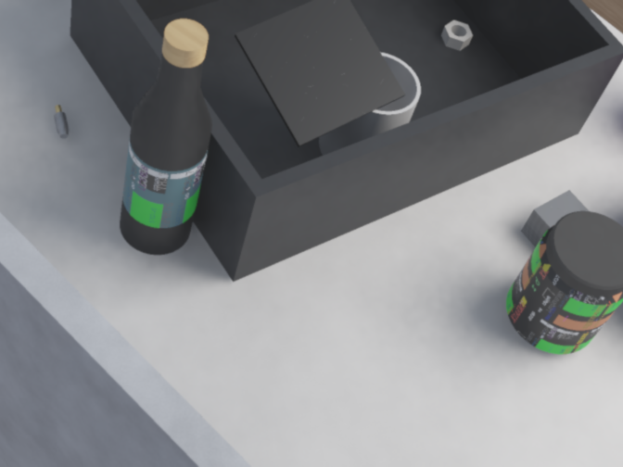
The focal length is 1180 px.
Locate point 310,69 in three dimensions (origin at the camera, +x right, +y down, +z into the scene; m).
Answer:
(-0.001, -0.138, 0.987)

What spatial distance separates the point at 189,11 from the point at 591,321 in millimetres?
488

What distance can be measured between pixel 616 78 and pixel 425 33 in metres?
0.207

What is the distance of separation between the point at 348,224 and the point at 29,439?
358 millimetres

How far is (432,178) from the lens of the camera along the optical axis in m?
1.045

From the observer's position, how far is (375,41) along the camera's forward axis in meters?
1.174

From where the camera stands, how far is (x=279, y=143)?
107.4 cm

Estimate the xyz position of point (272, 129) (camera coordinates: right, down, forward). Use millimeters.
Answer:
(-36, -96, 1081)

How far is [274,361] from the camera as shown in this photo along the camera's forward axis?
3.108 ft

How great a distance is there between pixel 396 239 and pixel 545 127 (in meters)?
0.187

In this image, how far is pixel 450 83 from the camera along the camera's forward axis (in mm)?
1161

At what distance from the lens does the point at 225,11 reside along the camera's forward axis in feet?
3.790

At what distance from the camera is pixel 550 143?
1.138 metres

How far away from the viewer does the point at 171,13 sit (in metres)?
1.137
